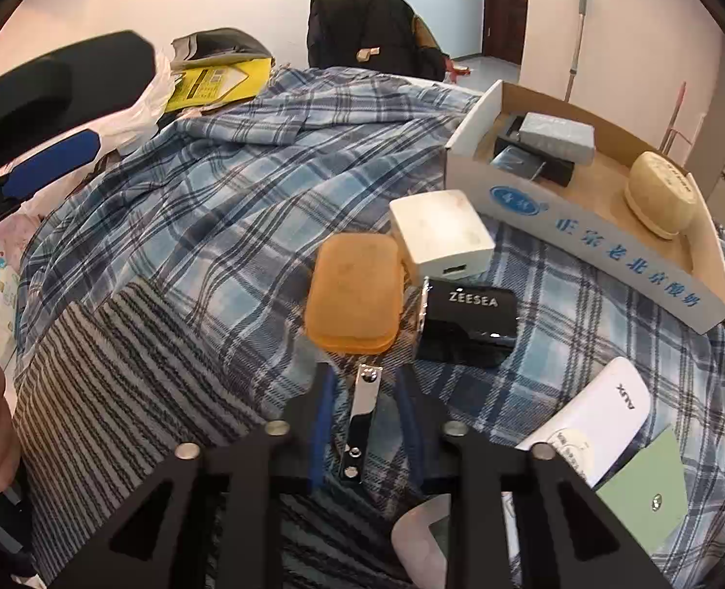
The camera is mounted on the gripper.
closer to viewer the plaid cloth at x=226, y=204 vs the nail clipper at x=361, y=408	The nail clipper
excess range of the orange case at x=354, y=292 relative to the surface at x=278, y=432	6.4 centimetres
range to the surface at x=198, y=312	15.1 centimetres
depth order the surface at x=292, y=89 vs the box at x=599, y=243 - farther	The surface at x=292, y=89
measured depth of the surface at x=350, y=387	12.7 centimetres
the orange case at x=354, y=292–the plaid cloth at x=226, y=204 distance	13.7 centimetres
